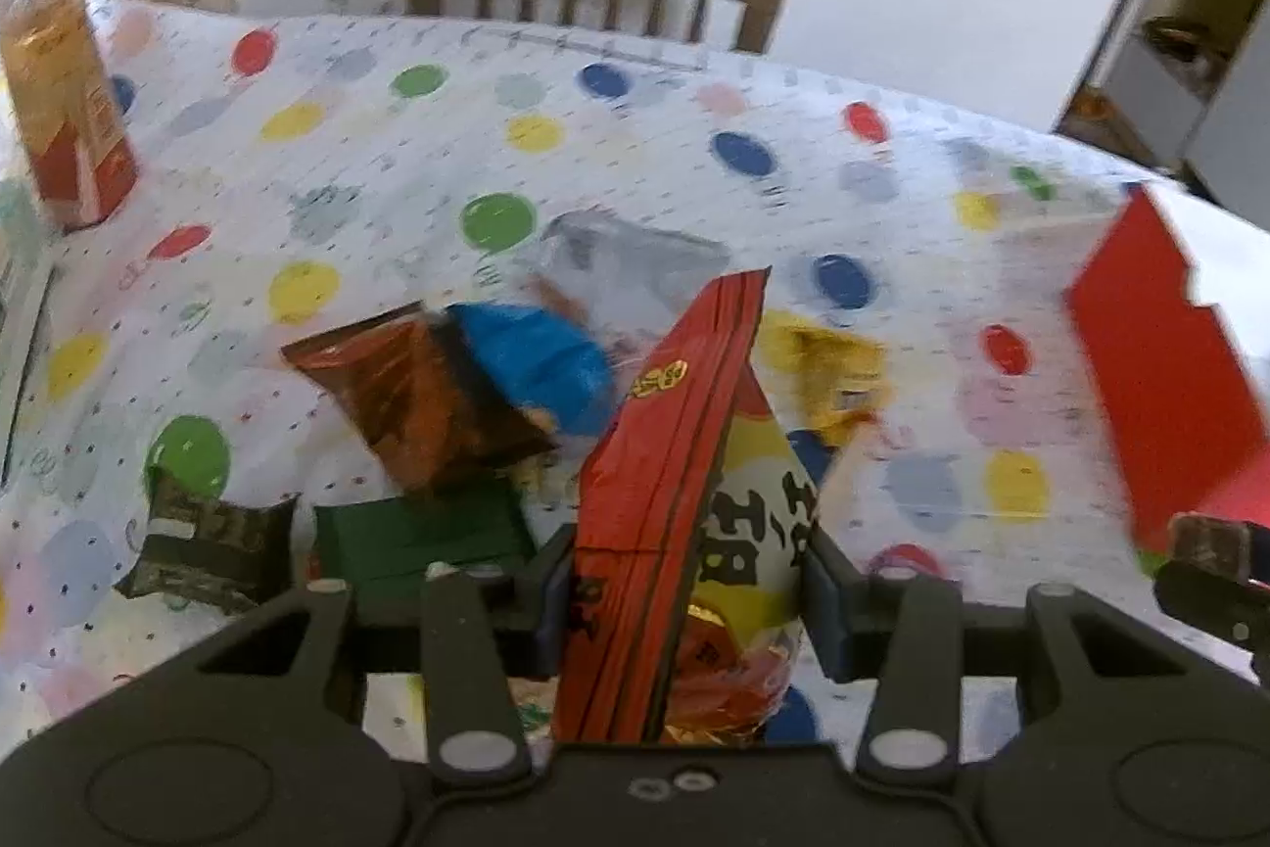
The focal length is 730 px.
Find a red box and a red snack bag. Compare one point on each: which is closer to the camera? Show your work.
Red box: at (1220, 440), depth ~ 28.9 cm
Red snack bag: at (698, 501), depth ~ 12.0 cm
Depths: 12.0 < 28.9
Answer: red snack bag
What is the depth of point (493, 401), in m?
0.278
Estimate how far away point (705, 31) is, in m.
0.843
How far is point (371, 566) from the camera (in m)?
0.249
